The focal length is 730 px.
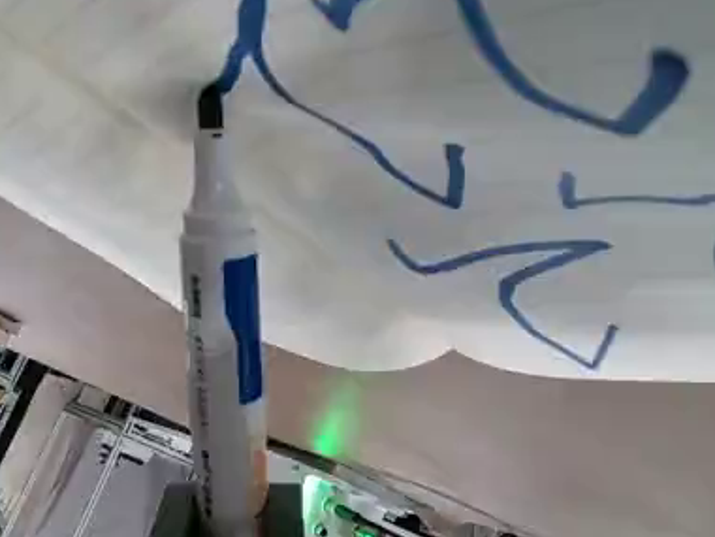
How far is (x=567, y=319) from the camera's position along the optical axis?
16.4 cm

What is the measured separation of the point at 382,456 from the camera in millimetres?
603

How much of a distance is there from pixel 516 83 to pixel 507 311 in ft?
0.27

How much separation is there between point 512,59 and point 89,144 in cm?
10.6

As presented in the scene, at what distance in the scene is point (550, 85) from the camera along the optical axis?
0.10 m

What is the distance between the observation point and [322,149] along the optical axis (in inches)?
5.17

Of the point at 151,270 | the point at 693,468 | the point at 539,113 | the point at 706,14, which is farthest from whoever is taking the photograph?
the point at 693,468

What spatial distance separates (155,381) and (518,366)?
1.794ft

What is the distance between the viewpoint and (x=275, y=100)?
0.396 ft

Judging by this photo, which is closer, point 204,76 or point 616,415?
point 204,76

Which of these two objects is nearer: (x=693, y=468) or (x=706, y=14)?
(x=706, y=14)

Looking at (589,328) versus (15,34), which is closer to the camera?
(15,34)

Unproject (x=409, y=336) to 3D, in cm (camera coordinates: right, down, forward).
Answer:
(1.4, 1.9, 21.1)

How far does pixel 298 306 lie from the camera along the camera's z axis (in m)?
0.22

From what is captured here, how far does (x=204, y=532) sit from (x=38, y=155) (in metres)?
0.10

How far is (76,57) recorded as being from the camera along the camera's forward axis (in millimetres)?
128

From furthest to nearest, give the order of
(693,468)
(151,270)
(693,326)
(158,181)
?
(693,468) > (151,270) > (158,181) > (693,326)

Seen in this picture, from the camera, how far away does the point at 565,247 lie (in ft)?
0.45

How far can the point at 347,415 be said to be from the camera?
1.583 ft

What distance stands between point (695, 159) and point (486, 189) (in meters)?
0.03

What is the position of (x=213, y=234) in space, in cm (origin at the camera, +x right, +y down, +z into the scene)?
(-2.4, -0.6, 12.0)

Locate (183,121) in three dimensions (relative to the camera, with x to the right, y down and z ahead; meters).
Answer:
(-0.034, -0.029, 0.138)

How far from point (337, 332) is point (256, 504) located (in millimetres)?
92
